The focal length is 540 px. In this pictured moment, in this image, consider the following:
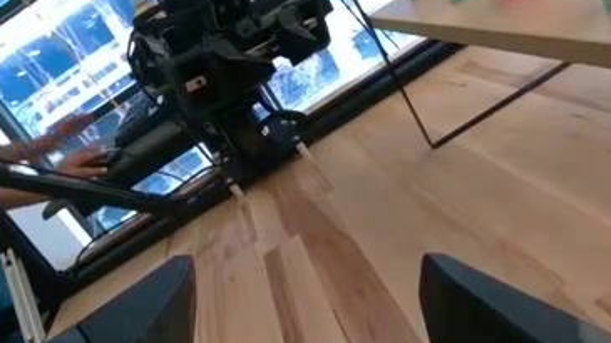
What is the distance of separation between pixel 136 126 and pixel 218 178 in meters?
0.50

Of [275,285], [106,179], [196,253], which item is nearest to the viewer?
[275,285]

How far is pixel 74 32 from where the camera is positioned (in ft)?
8.53

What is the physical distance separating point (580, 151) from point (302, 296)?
0.789 ft

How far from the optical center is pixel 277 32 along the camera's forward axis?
58.1 cm

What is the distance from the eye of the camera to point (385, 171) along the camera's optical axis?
561 mm

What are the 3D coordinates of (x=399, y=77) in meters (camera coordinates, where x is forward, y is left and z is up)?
(0.773, -0.129, 0.131)

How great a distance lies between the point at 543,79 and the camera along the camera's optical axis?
0.55m

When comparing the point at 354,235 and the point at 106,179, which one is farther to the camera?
the point at 106,179

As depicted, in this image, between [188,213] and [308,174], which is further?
[188,213]

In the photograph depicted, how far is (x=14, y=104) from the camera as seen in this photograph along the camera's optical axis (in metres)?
2.65

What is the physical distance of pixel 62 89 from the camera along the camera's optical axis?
266.7 cm

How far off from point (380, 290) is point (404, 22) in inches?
7.82

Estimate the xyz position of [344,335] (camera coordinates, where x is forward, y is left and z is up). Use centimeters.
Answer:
(37.7, -2.6, -11.4)

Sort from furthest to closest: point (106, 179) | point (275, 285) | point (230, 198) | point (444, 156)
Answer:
point (106, 179), point (230, 198), point (444, 156), point (275, 285)

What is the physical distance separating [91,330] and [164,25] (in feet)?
1.94

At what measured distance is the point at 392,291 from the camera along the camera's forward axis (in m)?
0.39

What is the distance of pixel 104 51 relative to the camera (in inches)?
104.30

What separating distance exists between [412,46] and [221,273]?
47.5 centimetres

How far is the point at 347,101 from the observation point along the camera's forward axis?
2.663 ft

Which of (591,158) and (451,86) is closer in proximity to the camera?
(591,158)

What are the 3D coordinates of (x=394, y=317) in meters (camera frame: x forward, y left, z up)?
(0.369, -0.059, -0.098)

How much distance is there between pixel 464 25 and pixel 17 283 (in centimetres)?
65.0
